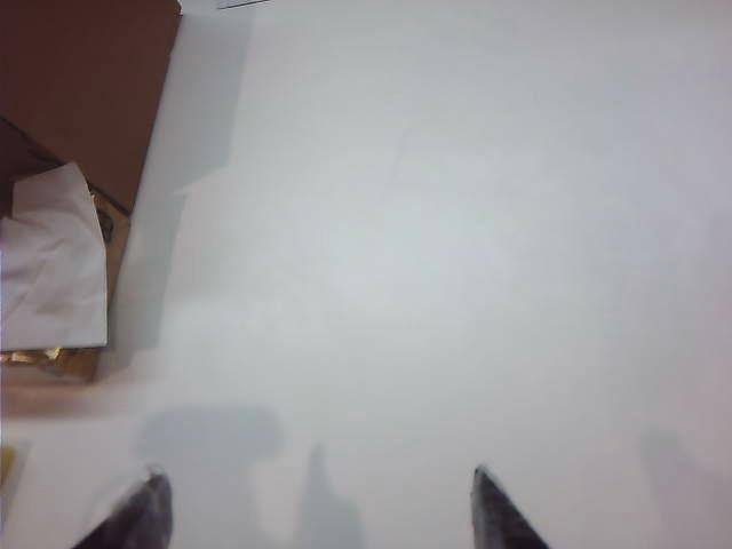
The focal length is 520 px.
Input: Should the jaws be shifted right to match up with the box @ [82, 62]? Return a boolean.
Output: False
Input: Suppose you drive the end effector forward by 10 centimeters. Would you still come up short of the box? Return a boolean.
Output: True
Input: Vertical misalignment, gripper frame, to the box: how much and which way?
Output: Up by 1.4 centimeters
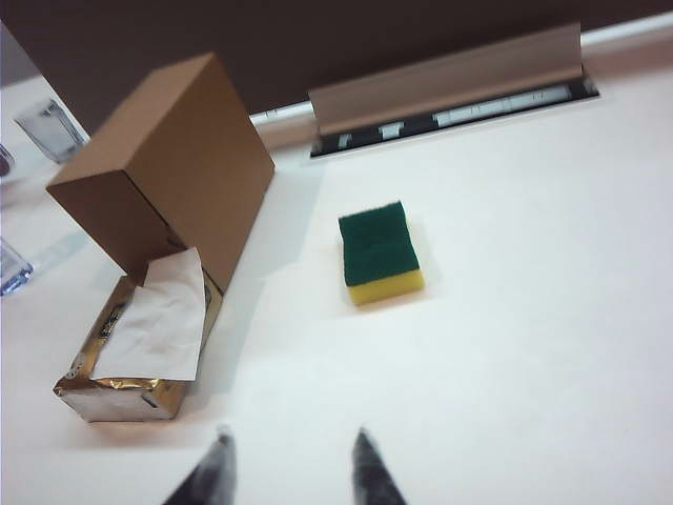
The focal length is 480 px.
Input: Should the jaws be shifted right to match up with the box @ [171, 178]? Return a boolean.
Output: False
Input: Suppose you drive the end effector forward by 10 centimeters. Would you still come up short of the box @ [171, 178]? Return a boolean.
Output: True
